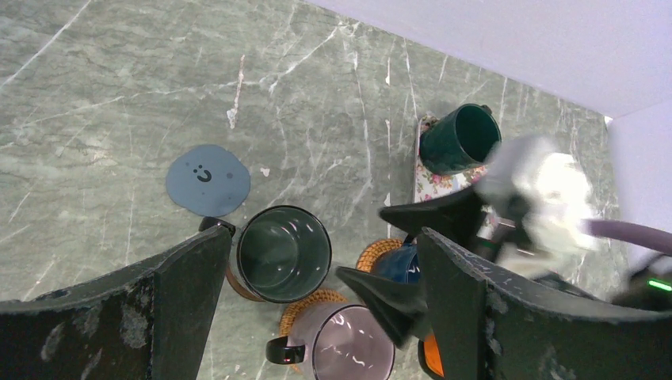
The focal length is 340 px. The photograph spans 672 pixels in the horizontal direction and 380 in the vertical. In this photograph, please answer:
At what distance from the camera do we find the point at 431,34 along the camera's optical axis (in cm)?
57.2

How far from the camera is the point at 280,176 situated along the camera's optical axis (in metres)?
0.429

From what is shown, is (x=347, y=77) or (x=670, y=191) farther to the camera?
(x=670, y=191)

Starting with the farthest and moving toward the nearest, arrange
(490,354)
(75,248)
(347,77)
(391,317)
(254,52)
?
1. (347,77)
2. (254,52)
3. (75,248)
4. (391,317)
5. (490,354)

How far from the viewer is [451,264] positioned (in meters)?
0.106

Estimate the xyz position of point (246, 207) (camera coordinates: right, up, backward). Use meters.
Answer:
(-0.105, -0.018, -0.403)

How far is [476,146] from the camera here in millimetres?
511

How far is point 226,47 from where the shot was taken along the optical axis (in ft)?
1.426

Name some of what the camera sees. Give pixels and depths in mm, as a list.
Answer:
- dark grey cup (284,253): 396 mm
- grey-blue coaster (208,180): 389 mm

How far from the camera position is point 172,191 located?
1.217 feet

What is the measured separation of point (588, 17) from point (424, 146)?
331mm

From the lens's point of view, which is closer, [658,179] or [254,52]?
[254,52]

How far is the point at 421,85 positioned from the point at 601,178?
1.618 feet

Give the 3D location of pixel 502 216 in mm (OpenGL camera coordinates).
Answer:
(83, -12, -168)

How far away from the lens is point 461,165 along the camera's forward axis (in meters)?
0.470

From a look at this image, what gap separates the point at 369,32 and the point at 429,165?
23.2cm

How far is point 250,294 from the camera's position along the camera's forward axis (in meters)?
0.376

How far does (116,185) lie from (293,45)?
0.950 feet
